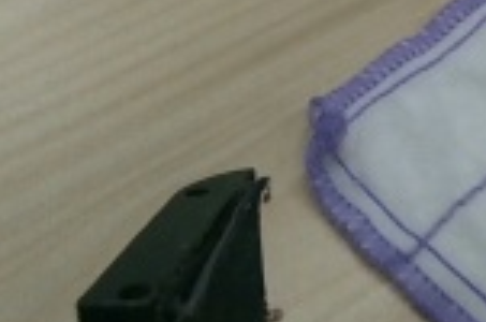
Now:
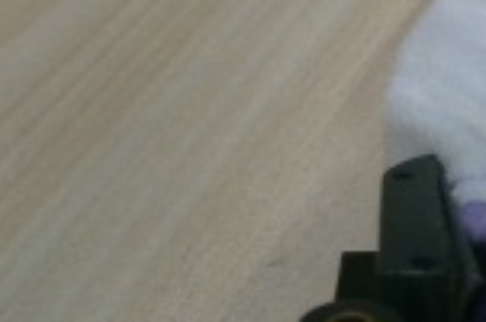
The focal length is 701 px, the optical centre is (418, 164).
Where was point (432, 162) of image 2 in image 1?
on the gripper
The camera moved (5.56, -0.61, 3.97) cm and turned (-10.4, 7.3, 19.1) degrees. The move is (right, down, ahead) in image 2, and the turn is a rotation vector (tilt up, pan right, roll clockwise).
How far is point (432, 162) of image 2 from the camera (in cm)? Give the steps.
In image 1: it moves with the camera, so can't triangulate
Depth by eye ≈ 9.8 cm
